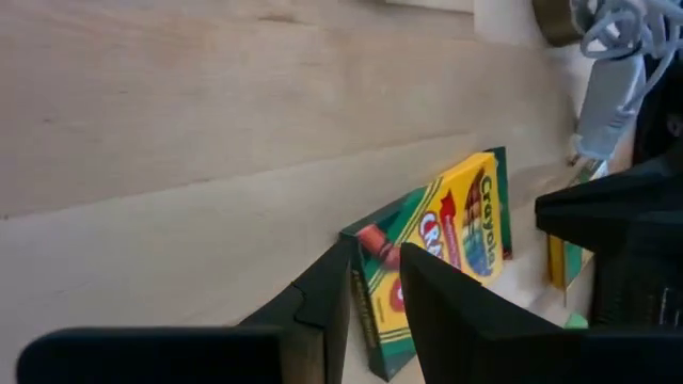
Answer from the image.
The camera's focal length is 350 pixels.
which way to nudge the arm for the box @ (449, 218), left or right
Right.

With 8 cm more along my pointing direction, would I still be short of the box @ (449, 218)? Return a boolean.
False

